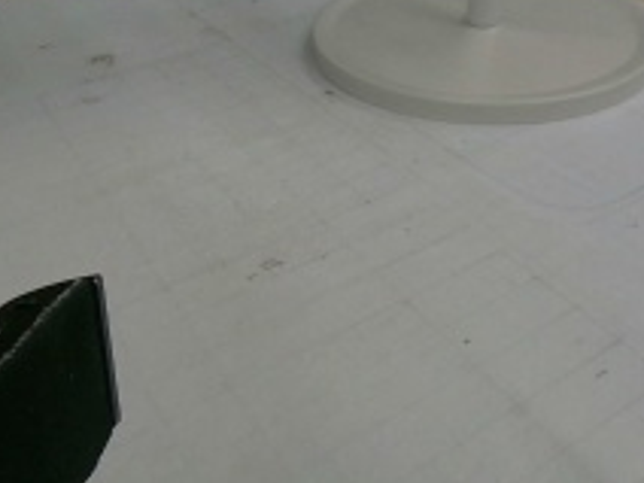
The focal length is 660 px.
[request] i need the depth for the spot at pixel [284, 353]
[reply] 0.220 m.
[request] What's the depth of the spot at pixel [347, 372] in this frame?
[reply] 0.211 m.
[request] So how far away from us is the spot at pixel [338, 65] in this picture?
[reply] 0.375 m.
